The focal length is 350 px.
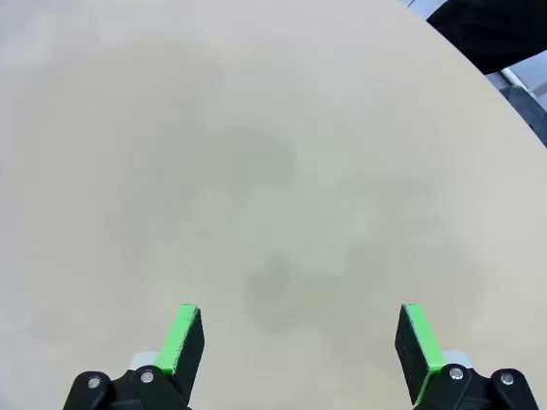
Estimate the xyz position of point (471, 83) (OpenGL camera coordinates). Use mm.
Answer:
(210, 134, -320)

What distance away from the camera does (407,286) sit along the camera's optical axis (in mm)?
272

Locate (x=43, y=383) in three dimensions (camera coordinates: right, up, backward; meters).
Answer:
(-0.194, -0.144, -0.219)

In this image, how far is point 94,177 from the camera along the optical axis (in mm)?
253

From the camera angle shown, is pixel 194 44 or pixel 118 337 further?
pixel 194 44

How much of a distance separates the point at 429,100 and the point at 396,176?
91 mm

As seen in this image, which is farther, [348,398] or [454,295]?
[454,295]

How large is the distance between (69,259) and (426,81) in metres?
0.36

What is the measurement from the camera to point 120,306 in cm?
24.0

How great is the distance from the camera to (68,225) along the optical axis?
244 mm

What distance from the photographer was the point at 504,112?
32.1 centimetres

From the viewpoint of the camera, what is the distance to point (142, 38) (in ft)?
0.91

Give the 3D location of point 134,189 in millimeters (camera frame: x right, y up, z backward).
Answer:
(-107, 13, -256)

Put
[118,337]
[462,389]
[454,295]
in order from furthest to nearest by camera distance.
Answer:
[454,295] > [118,337] > [462,389]

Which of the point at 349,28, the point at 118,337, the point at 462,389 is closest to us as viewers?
the point at 462,389

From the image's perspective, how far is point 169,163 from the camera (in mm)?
262

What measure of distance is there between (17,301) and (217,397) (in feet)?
0.60

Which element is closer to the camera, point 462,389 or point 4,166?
point 462,389

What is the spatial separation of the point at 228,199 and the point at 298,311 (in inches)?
3.95

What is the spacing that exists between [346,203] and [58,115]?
257 millimetres

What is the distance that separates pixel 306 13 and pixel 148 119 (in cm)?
17.9

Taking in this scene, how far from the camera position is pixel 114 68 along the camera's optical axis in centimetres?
26.9

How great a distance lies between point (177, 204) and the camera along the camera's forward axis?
0.848ft
